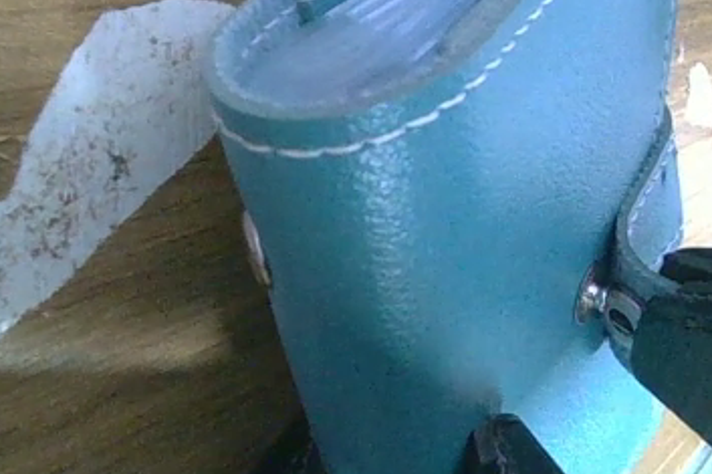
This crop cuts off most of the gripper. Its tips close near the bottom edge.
> the move, not forward, that aims the claw at the card holder @ (442, 154)? Round it.
Roughly 0 cm to the right and 5 cm up.
